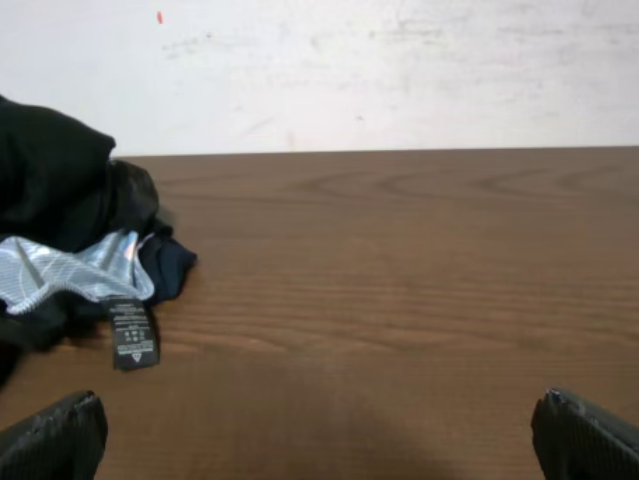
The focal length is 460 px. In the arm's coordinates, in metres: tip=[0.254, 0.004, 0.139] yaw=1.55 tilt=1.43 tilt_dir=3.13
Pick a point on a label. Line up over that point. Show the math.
Label: pixel (132, 334)
Going straight down, the gripper lands: below the picture
Error right in the picture ~ -0.127 m
Error up in the picture ~ 0.157 m
Picture right, in the arm's axes = (cos(yaw), sin(yaw)) = (cos(1.55), sin(1.55)) = (0.021, 1.000)
Picture up, in the arm's axes = (-sin(yaw), cos(yaw)) = (-1.000, 0.021)
Move = error right * picture right + error up * picture up = -0.127 * (0.021, 1.000) + 0.157 * (-1.000, 0.021) = (-0.160, -0.124) m
New position = tip + move = (0.254, 0.004) + (-0.160, -0.124) = (0.094, -0.120) m
Length of the move = sqrt((-0.160)**2 + (-0.124)**2) = 0.202 m
Lined up before moving (within 0.02 m)? 0.202 >= 0.02, so no
